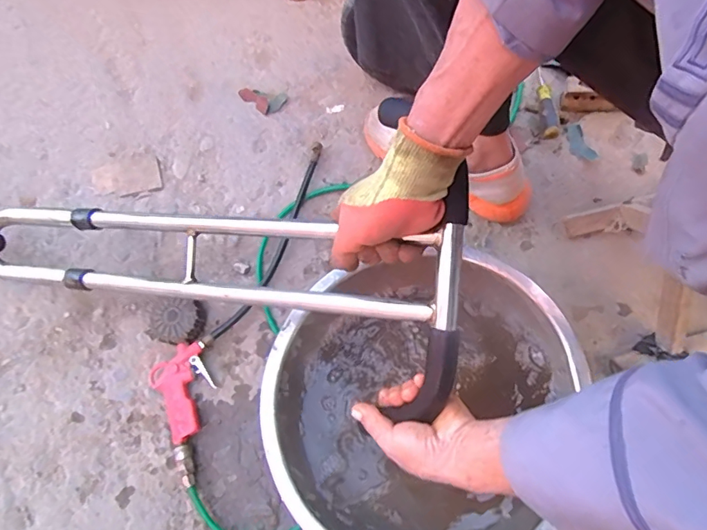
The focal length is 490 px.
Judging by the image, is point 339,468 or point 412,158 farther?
point 339,468

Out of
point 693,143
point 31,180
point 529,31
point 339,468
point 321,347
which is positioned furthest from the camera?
point 31,180

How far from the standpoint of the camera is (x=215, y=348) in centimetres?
69.7

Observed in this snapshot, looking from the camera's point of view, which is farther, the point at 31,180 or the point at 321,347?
the point at 31,180

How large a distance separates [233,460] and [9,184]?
0.58 metres

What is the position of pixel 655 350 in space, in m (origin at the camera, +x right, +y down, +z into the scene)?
(0.394, 0.111, 0.608)

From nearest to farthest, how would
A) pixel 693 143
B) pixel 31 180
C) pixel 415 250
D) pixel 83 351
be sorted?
pixel 693 143 < pixel 415 250 < pixel 83 351 < pixel 31 180

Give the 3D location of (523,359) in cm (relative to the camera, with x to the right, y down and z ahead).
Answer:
(21.2, 11.8, 59.3)

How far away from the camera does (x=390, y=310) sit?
49.6 centimetres

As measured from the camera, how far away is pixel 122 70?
2.927 ft

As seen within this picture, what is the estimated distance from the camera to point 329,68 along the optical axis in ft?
2.78

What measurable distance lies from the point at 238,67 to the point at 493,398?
68.6 cm

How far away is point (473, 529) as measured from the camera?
542 millimetres

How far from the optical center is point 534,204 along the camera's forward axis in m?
0.72

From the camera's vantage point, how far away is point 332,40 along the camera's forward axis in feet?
2.85

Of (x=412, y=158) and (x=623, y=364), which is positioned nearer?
(x=412, y=158)

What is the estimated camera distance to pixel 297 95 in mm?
833

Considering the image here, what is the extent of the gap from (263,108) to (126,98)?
0.25m

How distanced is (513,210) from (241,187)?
42.0 centimetres

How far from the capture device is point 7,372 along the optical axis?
0.72 metres

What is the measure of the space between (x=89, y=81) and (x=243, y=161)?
0.33 meters

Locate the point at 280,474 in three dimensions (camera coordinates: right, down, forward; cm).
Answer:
(-7.9, 23.0, 54.5)

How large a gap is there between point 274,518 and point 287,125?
580mm
